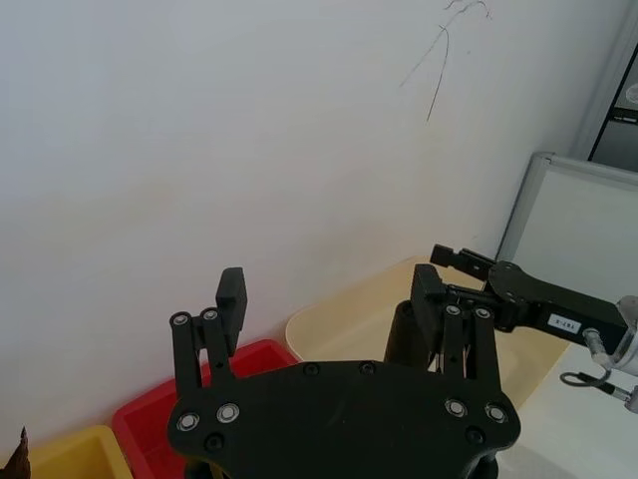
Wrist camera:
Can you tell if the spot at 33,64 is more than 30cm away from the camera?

no

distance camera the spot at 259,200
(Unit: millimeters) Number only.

375

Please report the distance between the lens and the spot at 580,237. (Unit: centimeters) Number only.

79.0

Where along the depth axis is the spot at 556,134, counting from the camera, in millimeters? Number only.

831

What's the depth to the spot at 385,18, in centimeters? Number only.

37.6

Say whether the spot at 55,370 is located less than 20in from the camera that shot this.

yes

